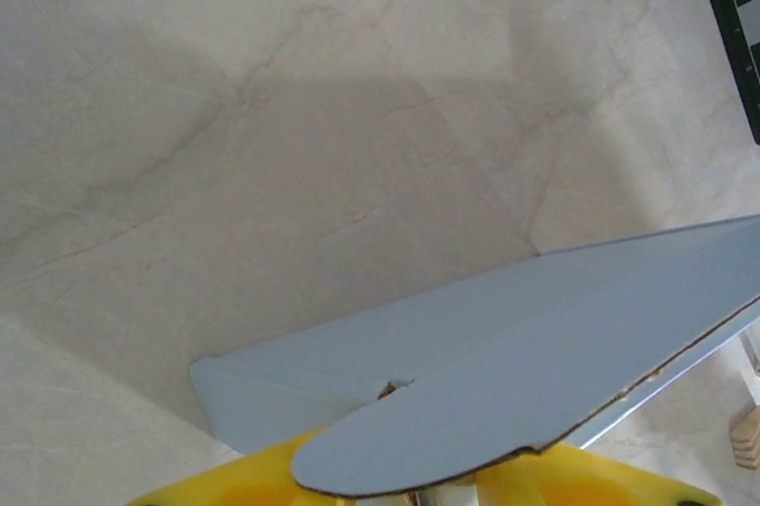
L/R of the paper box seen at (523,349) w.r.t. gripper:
Right
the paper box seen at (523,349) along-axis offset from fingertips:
2 cm
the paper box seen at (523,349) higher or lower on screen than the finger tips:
Higher
